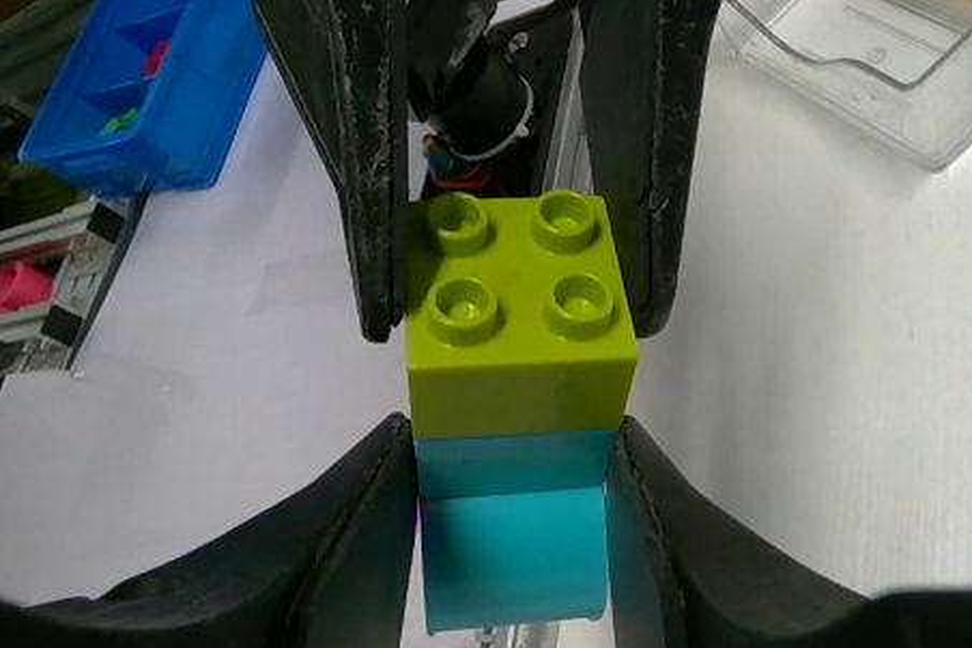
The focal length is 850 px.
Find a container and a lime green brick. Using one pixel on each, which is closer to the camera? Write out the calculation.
Container: pixel (917, 31), depth ≈ 42.6 cm
Lime green brick: pixel (519, 321), depth ≈ 11.7 cm
Compare the depths: 11.7 < 42.6
Closer to the camera: lime green brick
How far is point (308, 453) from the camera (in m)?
0.533
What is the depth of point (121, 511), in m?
0.614
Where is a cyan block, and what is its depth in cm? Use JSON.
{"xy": [519, 558], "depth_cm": 14.2}
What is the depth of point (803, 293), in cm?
39.9
